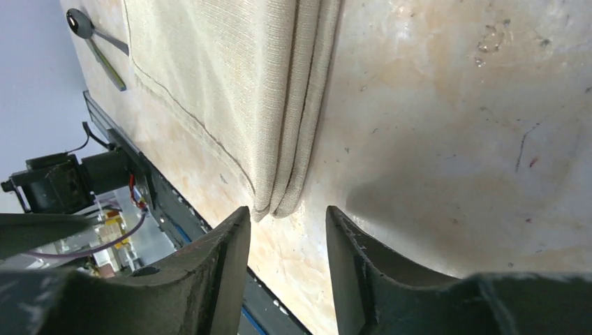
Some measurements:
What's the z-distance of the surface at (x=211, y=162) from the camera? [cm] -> 26
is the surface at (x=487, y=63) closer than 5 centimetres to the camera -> no
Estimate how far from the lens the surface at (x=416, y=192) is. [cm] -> 12
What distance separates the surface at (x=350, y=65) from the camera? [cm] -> 12
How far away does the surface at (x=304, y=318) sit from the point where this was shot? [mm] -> 224
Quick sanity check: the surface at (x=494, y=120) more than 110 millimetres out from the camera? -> no
